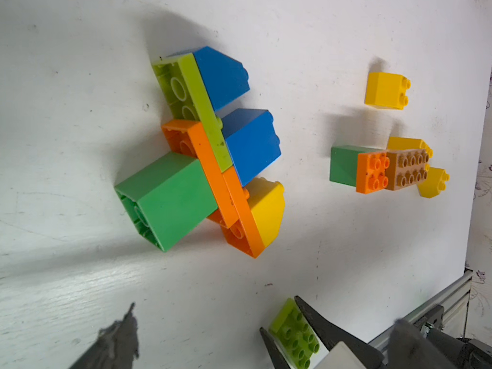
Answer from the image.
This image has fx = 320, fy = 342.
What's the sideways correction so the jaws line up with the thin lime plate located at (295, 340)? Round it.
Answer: For the thin lime plate located at (295, 340): 0.03 metres right.
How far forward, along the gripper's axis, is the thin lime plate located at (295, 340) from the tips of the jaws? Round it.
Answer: 0.12 metres.
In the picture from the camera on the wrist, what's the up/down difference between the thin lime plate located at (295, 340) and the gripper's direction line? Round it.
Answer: A correction of 0.18 metres down.
